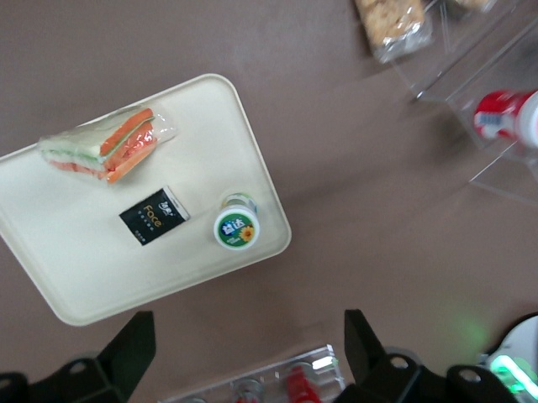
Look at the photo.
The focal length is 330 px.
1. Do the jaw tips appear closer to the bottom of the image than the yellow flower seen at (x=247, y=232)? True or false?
True.
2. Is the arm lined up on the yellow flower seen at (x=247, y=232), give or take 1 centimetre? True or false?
False.
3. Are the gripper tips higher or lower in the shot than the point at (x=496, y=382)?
The gripper tips are higher in the shot.
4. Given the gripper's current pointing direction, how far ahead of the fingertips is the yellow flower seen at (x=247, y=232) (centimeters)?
The approach depth from the fingertips to the yellow flower seen at (x=247, y=232) is about 23.4 centimetres.
